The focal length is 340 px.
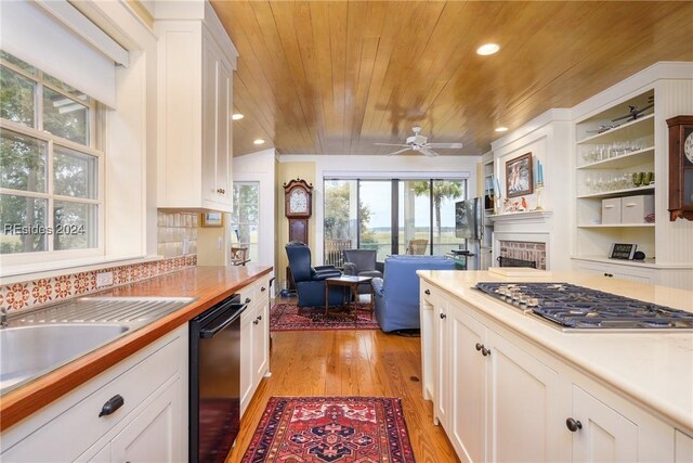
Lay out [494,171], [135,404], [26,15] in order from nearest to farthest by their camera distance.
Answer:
[135,404] → [26,15] → [494,171]

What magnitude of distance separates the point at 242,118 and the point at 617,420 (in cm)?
410

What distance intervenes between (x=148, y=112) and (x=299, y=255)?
2918 millimetres

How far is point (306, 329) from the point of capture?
4012mm

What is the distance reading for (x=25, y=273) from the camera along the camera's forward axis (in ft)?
3.98

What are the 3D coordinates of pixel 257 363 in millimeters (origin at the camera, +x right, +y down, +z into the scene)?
(-626, 925, 2375)

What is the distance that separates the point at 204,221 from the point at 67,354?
2.88 meters

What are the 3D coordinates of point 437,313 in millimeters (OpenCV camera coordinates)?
(524, 472, 1943)

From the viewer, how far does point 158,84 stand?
2.04 meters

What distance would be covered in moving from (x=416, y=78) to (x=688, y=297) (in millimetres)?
2395

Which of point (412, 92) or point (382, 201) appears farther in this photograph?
point (382, 201)

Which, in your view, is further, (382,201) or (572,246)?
(382,201)

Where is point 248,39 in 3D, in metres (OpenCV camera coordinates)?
(-0.68, -1.33, 2.35)

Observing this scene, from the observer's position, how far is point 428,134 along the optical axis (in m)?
4.90

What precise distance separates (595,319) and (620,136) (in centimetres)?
347

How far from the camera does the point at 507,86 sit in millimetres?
3170

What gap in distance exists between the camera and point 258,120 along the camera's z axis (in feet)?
13.4

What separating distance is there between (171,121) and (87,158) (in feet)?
1.66

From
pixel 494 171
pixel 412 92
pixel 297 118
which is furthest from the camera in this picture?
pixel 494 171

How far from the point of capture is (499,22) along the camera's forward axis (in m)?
2.16

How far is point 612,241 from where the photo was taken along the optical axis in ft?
12.6

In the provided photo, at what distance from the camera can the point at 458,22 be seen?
2156 mm
